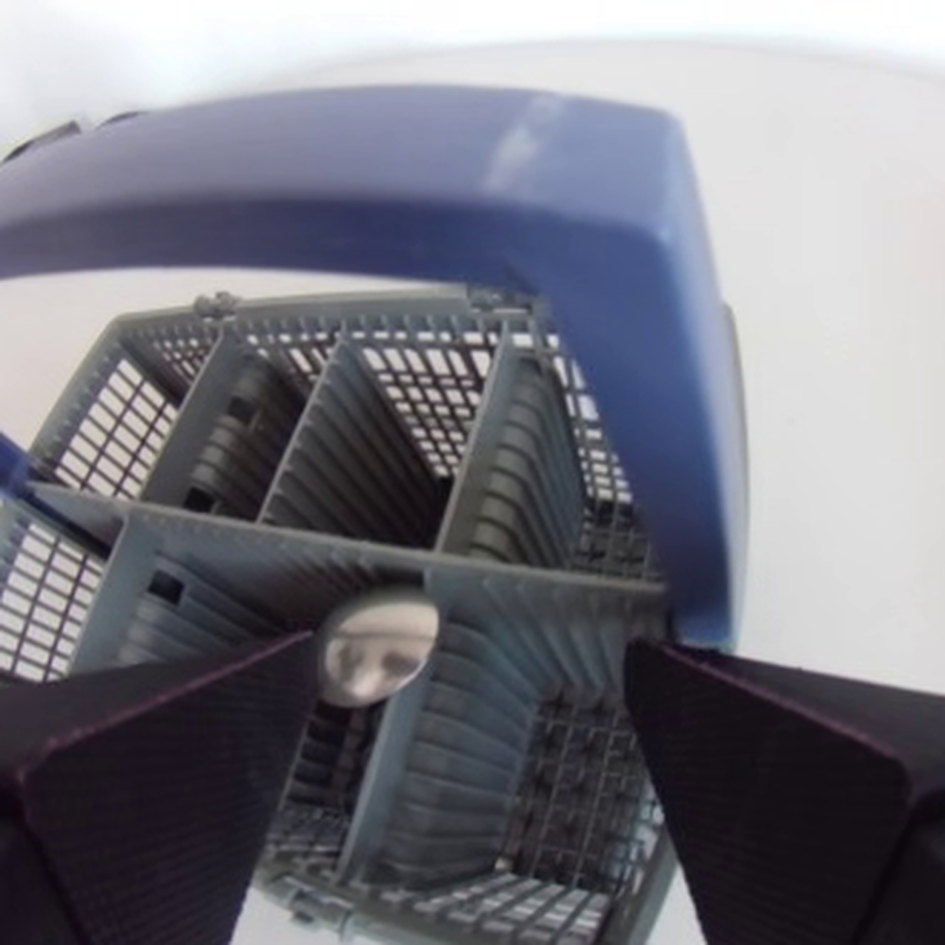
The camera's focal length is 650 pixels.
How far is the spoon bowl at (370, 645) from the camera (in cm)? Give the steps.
Actual size: about 2.4 cm
Edges: (361, 597), (394, 695)
Size in the image = sqrt((394 - 361)^2 + (695 - 597)^2) = 103 px
Distance from the camera = focal length * actual size / size in the image = 650 * 2.4 / 103 = 15.1 cm
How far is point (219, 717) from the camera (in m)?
0.072
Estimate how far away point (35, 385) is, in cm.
44.2
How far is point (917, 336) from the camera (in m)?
0.252
